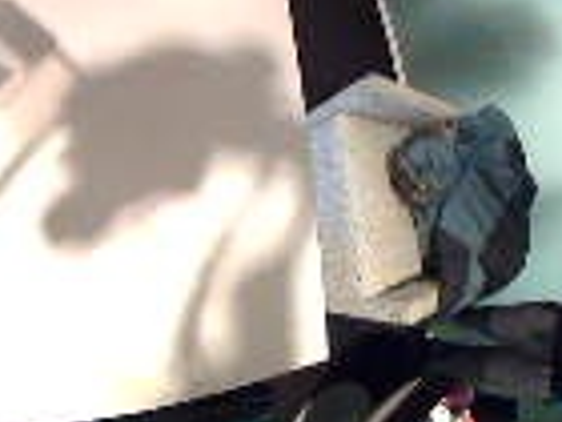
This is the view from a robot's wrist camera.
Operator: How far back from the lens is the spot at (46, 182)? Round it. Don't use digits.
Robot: Twenty-eight centimetres.
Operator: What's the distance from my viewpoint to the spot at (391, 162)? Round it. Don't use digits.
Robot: One hundred fourteen centimetres.
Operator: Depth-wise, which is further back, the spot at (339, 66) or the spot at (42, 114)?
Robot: The spot at (339, 66).
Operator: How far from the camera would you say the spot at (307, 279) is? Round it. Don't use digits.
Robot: Forty-six centimetres.
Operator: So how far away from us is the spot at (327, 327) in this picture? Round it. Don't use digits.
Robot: One hundred forty-five centimetres.
